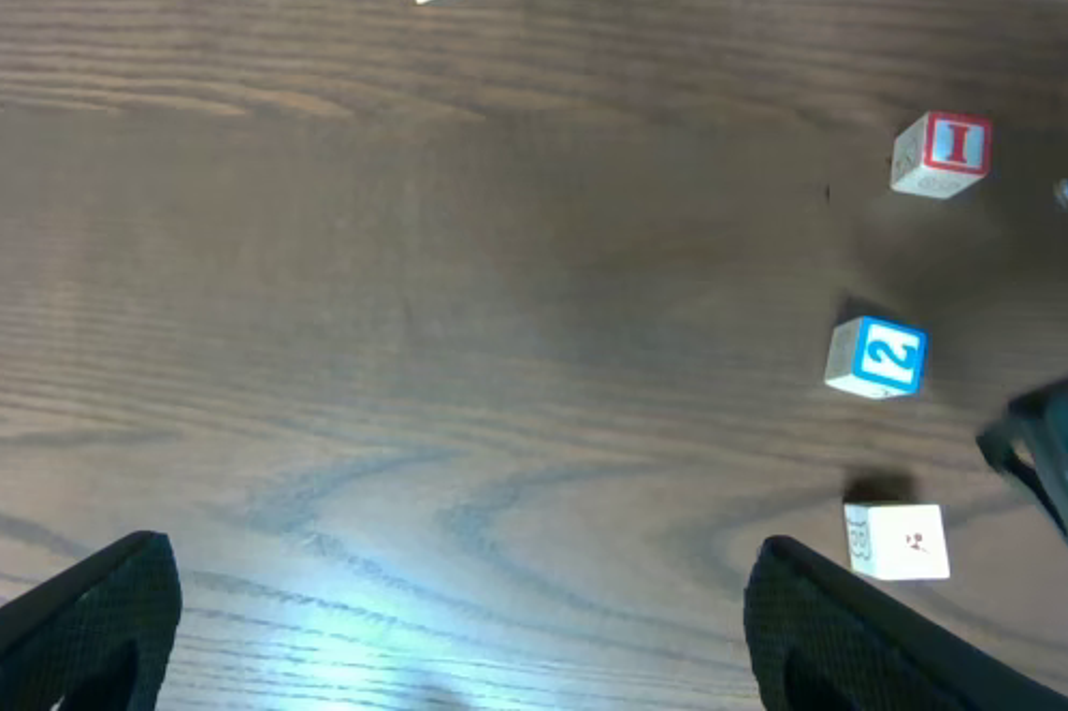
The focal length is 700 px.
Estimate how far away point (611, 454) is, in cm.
34.7
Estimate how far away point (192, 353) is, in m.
0.373
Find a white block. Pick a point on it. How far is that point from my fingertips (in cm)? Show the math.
Where the fingertips would meet: pixel (450, 571), depth ≈ 9.5 cm
White block: pixel (897, 542), depth ≈ 30.2 cm
Forward = object depth - fingertip depth = 30.2 - 9.5 = 20.7 cm
Right of the fingertips ≈ 19.3 cm
Down from the fingertips ≈ 6.1 cm
Straight-line distance = √(forward² + right² + down²) = √(20.7² + 19.3² + 6.1²) = 29.0 cm
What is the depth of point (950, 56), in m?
0.372
